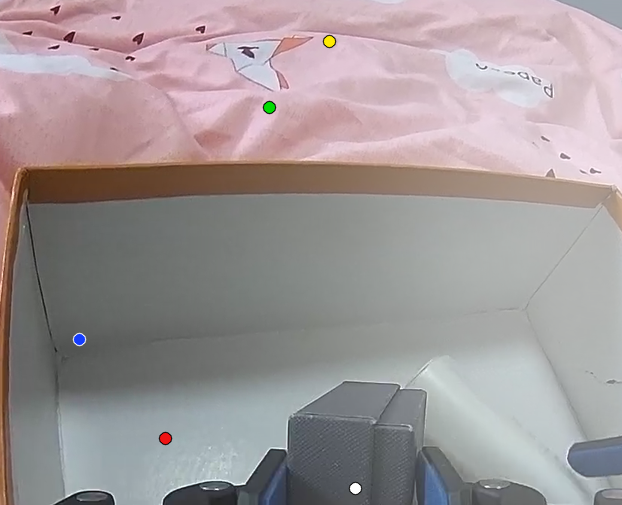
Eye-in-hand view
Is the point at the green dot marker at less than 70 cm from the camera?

yes

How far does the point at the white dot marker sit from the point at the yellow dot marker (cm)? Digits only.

53.7

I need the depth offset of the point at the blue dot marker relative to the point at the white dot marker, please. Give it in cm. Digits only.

13.0

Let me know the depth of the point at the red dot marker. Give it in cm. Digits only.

24.8

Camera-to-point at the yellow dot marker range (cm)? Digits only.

58.2

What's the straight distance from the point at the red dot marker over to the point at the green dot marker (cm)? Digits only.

25.3

